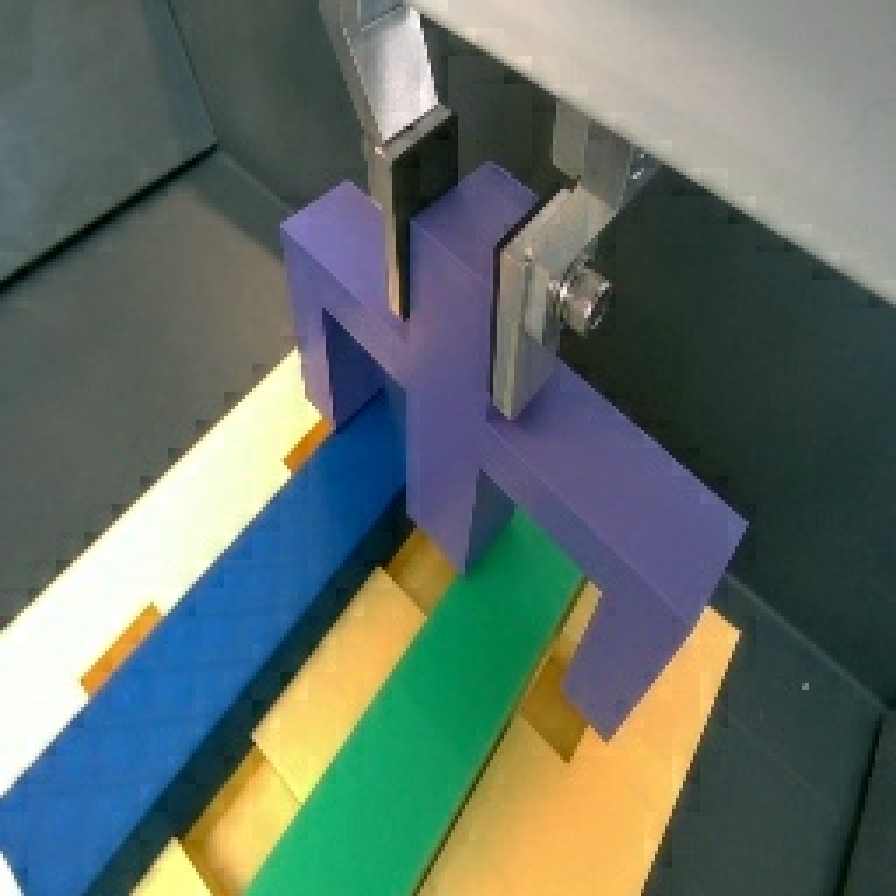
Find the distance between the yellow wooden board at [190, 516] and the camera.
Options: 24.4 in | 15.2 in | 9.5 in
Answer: 9.5 in
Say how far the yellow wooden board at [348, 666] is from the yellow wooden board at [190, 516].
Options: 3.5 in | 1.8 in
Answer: 3.5 in
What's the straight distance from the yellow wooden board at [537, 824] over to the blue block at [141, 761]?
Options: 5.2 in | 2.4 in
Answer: 5.2 in
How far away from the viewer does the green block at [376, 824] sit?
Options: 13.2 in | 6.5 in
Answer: 6.5 in
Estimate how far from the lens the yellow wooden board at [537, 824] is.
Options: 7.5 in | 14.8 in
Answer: 7.5 in
